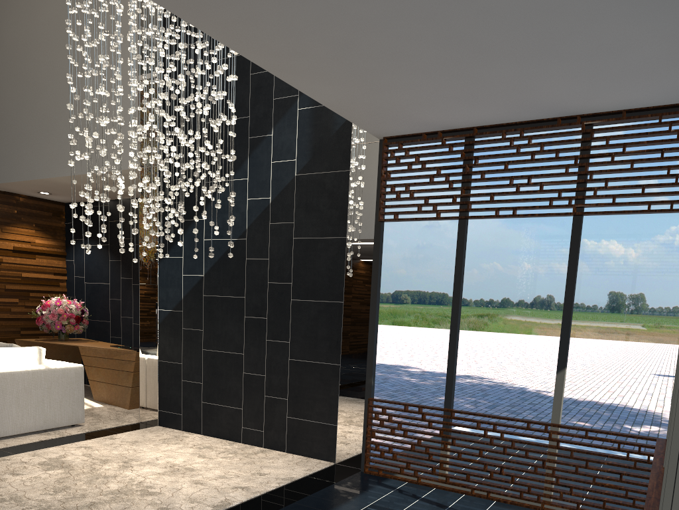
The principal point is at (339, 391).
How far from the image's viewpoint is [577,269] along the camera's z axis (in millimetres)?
4067

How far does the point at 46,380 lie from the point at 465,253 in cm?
430

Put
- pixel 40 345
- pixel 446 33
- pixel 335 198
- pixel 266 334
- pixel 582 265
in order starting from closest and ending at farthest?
pixel 446 33 < pixel 582 265 < pixel 335 198 < pixel 266 334 < pixel 40 345

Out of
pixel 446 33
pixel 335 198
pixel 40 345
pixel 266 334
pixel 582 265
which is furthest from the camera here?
pixel 40 345

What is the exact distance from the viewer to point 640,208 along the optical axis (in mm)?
3833

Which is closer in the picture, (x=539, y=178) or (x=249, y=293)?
(x=539, y=178)

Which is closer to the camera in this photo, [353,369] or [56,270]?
[353,369]

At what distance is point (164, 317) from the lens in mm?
6218

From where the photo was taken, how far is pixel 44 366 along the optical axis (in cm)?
583

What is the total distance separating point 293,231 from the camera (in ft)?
17.2

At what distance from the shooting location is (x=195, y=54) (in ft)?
18.4

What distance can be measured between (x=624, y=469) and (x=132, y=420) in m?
5.15

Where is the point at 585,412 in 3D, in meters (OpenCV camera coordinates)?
(1.78, 0.14, 4.14)

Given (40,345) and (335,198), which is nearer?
(335,198)

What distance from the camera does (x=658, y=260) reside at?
381cm

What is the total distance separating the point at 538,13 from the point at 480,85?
2.85 feet

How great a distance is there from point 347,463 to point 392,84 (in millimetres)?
3074

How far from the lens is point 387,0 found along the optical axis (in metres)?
2.55

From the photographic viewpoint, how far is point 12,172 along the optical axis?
732 centimetres

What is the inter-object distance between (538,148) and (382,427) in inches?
95.8

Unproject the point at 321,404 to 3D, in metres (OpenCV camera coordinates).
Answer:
(-0.17, 0.11, 5.30)

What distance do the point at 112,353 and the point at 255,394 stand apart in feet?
9.20

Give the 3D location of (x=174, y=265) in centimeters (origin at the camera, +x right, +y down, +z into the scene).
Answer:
(-174, -135, 605)
